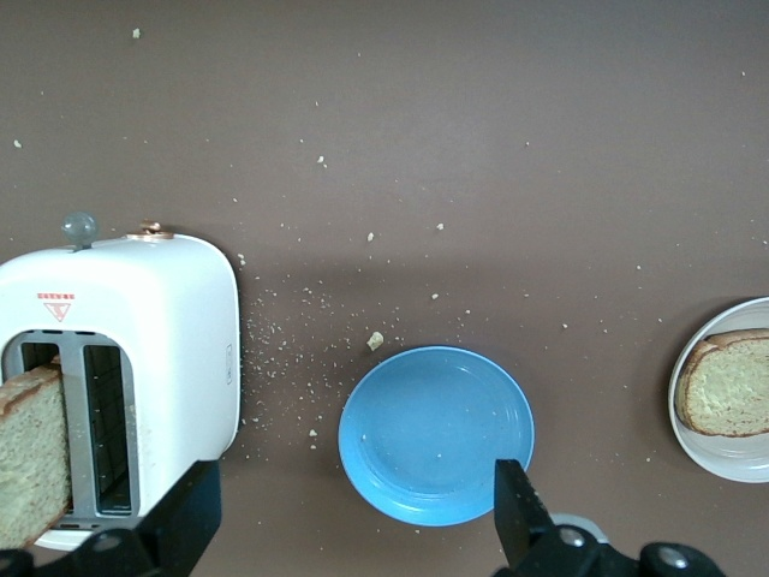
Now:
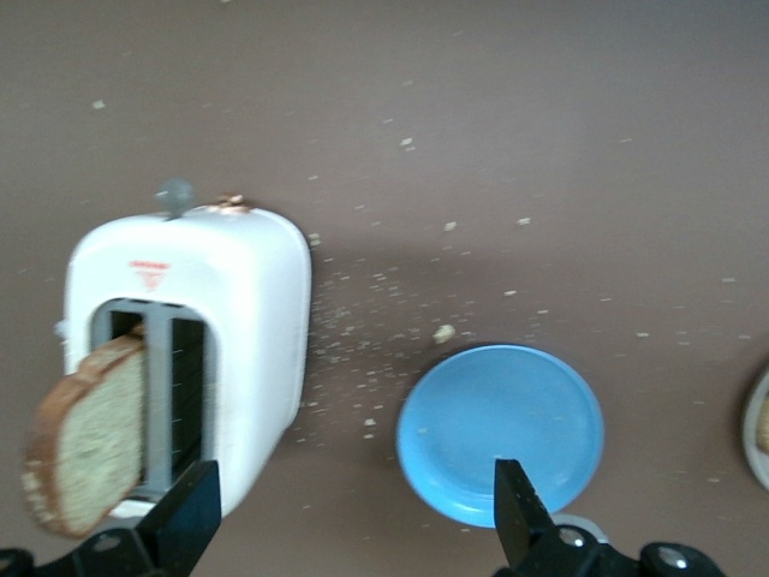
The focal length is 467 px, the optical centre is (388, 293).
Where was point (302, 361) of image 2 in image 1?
[239, 378]
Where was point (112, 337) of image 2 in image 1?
[26, 368]
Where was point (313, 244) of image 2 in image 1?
[241, 264]
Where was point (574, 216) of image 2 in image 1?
[488, 218]
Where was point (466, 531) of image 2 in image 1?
[417, 533]
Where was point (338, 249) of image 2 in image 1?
[265, 267]
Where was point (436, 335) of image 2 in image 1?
[368, 343]
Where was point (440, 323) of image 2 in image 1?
[370, 331]
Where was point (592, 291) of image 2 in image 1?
[513, 288]
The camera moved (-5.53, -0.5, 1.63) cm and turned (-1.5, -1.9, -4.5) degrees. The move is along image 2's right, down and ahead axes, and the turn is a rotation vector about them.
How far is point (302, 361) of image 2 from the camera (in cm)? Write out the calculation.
Match in image 1: (239, 378)
Lens distortion: small
With the camera's turn undone = (239, 378) rotated by (1.5, 1.9, 4.5) degrees = (251, 353)
Disparity in x = 251 - 302 = -51 px
Pixels from centre = 251 - 388 = -137 px
Depth = (focal length * move right - pixels from centre * move ahead) / disparity = (467 * (-5.53) - (-137) * 1.63) / (-51) = (-2582.51 - (-223.31)) / (-51) = -2359.2 / (-51) = 46.3 cm
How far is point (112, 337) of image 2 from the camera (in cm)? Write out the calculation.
Match in image 1: (26, 368)
Lens distortion: small
With the camera's turn undone = (26, 368) rotated by (1.5, 1.9, 4.5) degrees = (47, 327)
Disparity in x = 47 - 112 = -65 px
Pixels from centre = 47 - 388 = -341 px
Depth = (focal length * move right - pixels from centre * move ahead) / disparity = (467 * (-5.53) - (-341) * 1.63) / (-65) = (-2582.51 - (-555.83)) / (-65) = -2026.68 / (-65) = 31.2 cm
